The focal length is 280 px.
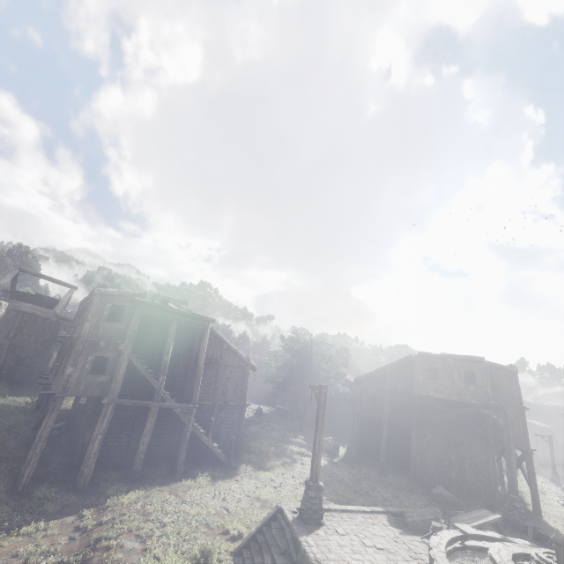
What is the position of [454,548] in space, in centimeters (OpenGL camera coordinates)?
(558, -863, -913)

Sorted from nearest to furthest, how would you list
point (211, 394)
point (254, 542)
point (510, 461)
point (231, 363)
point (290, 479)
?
point (254, 542), point (510, 461), point (290, 479), point (211, 394), point (231, 363)

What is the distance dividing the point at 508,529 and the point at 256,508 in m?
11.4

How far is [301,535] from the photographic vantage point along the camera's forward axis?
30.6 ft

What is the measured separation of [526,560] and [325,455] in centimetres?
1725

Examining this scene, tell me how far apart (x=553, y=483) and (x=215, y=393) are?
123 feet

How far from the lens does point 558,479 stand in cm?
3042

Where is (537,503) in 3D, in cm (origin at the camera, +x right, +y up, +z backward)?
(1679, -1459, -1856)

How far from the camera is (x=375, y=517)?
457 inches

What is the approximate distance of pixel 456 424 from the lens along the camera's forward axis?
21.6 m

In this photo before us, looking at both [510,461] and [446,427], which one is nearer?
[510,461]

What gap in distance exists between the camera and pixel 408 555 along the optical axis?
929cm

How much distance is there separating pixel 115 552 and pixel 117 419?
27.2ft

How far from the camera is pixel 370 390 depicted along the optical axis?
2716 centimetres

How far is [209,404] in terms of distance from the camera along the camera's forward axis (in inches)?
800

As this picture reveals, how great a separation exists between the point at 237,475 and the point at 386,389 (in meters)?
13.9

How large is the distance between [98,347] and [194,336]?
6464 millimetres

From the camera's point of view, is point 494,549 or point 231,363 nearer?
point 494,549

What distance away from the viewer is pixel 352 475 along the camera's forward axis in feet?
69.2

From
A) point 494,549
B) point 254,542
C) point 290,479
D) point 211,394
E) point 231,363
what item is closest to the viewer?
point 494,549

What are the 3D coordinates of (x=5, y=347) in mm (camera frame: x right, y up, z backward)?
(-22058, -5242, -22516)

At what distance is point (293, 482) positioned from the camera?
18016 millimetres

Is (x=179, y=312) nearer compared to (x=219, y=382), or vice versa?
(x=179, y=312)
